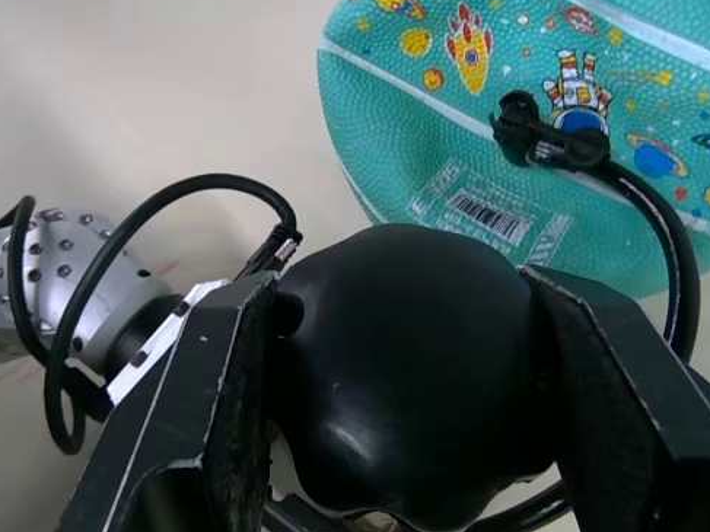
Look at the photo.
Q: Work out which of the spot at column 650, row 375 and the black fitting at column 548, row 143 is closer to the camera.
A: the spot at column 650, row 375
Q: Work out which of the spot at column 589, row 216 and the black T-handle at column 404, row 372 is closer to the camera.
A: the black T-handle at column 404, row 372
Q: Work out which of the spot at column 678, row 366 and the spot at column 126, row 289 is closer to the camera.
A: the spot at column 678, row 366
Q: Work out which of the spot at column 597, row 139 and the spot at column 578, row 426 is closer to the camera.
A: the spot at column 578, row 426
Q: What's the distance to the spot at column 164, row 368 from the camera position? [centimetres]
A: 6.7 cm
